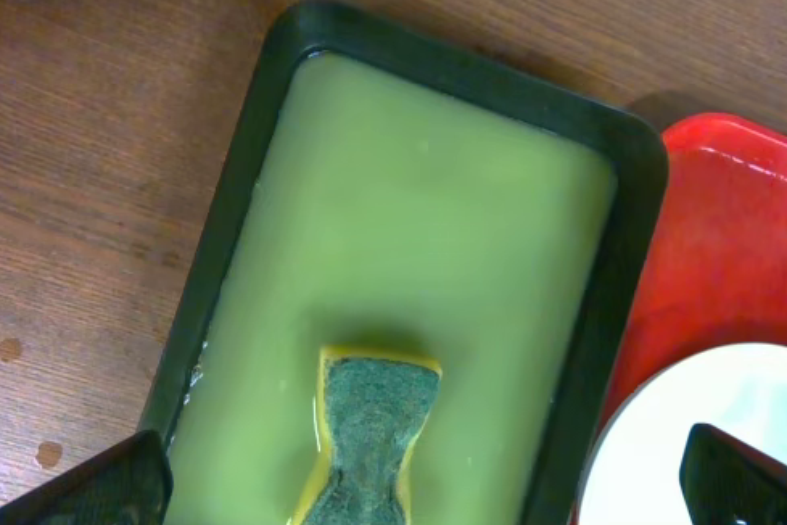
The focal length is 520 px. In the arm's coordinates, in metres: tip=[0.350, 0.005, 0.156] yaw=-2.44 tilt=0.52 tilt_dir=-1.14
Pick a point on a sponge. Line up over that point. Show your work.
Sponge: at (375, 385)
Where the gripper would land: (380, 360)
Gap right in the image: about -0.002 m
Gap up in the image: about -0.012 m
Image right, in the arm's axes = (cos(yaw), sin(yaw)) = (cos(-2.44), sin(-2.44)) = (-0.764, -0.645)
Image up, in the arm's axes = (-sin(yaw), cos(yaw)) = (0.645, -0.764)
Move = gap right * image right + gap up * image up = -0.002 * (-0.764, -0.645) + (-0.012) * (0.645, -0.764) = (-0.006, 0.010) m
Target = tip + move = (0.350, 0.005) + (-0.006, 0.010) = (0.344, 0.015) m
Distance to move = sqrt((-0.006)^2 + 0.010^2) = 0.012 m
Lined up already (within 0.02 m)? 0.012 < 0.02, so yes
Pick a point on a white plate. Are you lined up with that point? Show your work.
White plate: at (755, 388)
Where the gripper would land: (380, 360)
Gap right in the image: about 0.210 m
Gap up in the image: about -0.022 m
Image right, in the arm's axes = (cos(yaw), sin(yaw)) = (cos(-2.44), sin(-2.44)) = (-0.764, -0.645)
Image up, in the arm's axes = (-sin(yaw), cos(yaw)) = (0.645, -0.764)
Move = gap right * image right + gap up * image up = 0.210 * (-0.764, -0.645) + (-0.022) * (0.645, -0.764) = (-0.175, -0.119) m
Target = tip + move = (0.350, 0.005) + (-0.175, -0.119) = (0.175, -0.114) m
Distance to move = sqrt((-0.175)^2 + (-0.119)^2) = 0.212 m
Lined up (within 0.02 m)? 0.212 >= 0.02, so no
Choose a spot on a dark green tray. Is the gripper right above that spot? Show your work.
Dark green tray: at (322, 26)
Where the gripper would land: (380, 360)
Gap right in the image: about -0.027 m
Gap up in the image: about 0.147 m
Image right, in the arm's axes = (cos(yaw), sin(yaw)) = (cos(-2.44), sin(-2.44)) = (-0.764, -0.645)
Image up, in the arm's axes = (-sin(yaw), cos(yaw)) = (0.645, -0.764)
Move = gap right * image right + gap up * image up = -0.027 * (-0.764, -0.645) + 0.147 * (0.645, -0.764) = (0.115, -0.095) m
Target = tip + move = (0.350, 0.005) + (0.115, -0.095) = (0.465, -0.090) m
Distance to move = sqrt(0.115^2 + (-0.095)^2) = 0.149 m
Lined up (within 0.02 m)? 0.149 >= 0.02, so no
